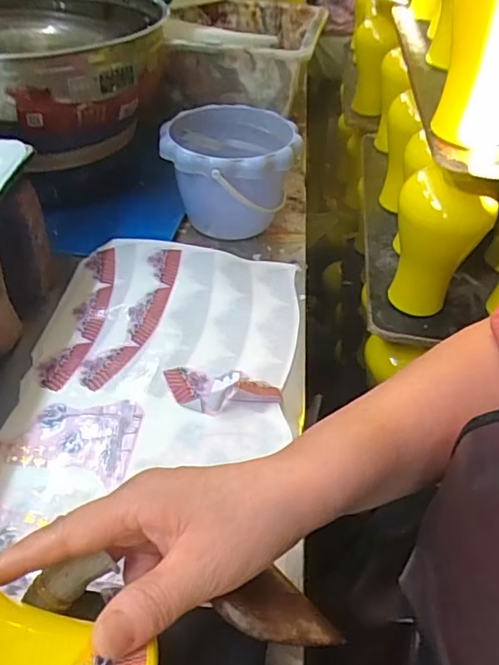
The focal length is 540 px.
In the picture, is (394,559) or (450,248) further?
(450,248)

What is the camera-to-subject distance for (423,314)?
67.8 cm

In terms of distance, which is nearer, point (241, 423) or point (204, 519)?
point (204, 519)

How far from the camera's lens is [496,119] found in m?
0.500

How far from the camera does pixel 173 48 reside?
0.758m

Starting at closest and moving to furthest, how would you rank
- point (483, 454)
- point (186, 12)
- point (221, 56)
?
point (483, 454), point (221, 56), point (186, 12)

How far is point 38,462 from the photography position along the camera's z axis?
1.358 ft

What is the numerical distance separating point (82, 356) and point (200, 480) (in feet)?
0.895

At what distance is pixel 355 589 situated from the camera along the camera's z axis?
1.186 feet

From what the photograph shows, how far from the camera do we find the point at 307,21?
1.110 meters

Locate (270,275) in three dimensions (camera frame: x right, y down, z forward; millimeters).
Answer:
(23, -64, 607)

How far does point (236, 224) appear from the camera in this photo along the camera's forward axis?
635 millimetres

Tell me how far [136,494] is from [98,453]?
0.177 metres

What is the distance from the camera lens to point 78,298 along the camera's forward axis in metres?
0.562

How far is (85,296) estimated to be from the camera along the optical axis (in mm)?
564

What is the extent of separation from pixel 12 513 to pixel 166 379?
0.161 metres

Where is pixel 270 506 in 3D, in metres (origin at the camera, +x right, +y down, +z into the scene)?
(0.010, 0.083, 0.255)

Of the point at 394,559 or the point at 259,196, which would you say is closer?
the point at 394,559

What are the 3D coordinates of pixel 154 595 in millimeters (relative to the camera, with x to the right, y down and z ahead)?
(-42, 115, 233)

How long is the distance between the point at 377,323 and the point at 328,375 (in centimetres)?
47.9

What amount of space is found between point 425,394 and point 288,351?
0.195 metres

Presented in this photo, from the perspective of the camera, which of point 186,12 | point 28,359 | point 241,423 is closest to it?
point 241,423

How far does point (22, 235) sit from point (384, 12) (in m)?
1.111
